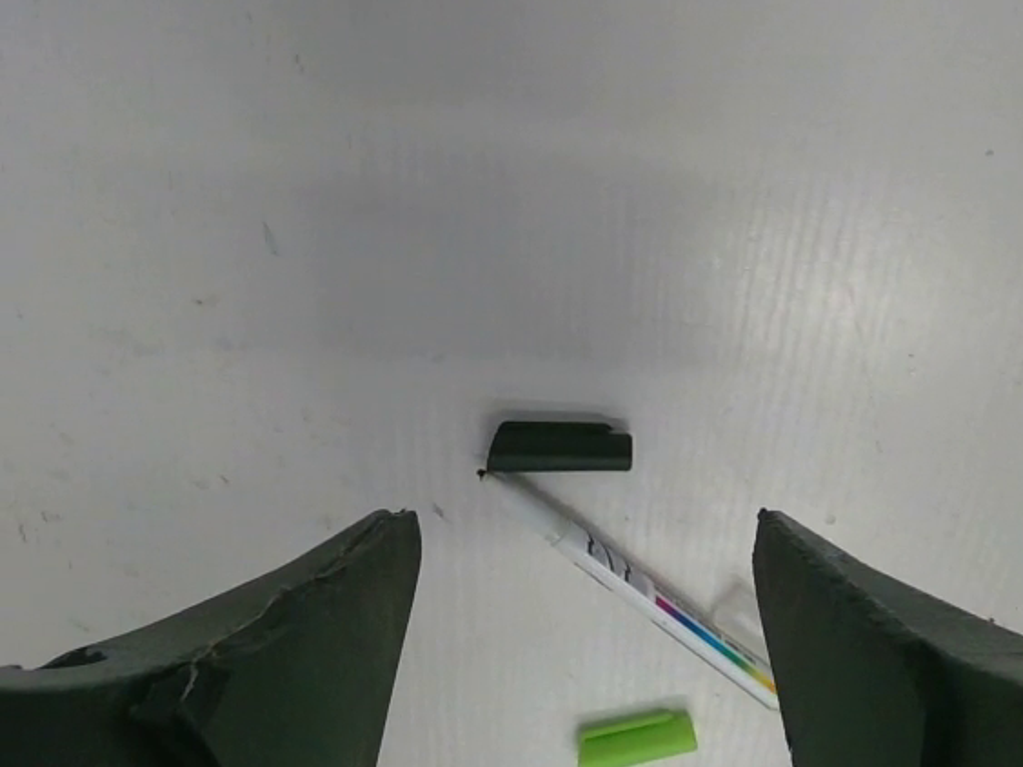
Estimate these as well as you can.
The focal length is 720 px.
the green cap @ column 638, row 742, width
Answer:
15 mm.
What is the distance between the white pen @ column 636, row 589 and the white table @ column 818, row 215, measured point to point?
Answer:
119 mm.
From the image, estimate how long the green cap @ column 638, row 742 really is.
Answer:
39 mm.
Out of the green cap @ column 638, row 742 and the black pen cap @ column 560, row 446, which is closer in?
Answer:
The black pen cap.
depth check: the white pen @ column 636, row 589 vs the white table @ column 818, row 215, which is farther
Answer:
The white pen.
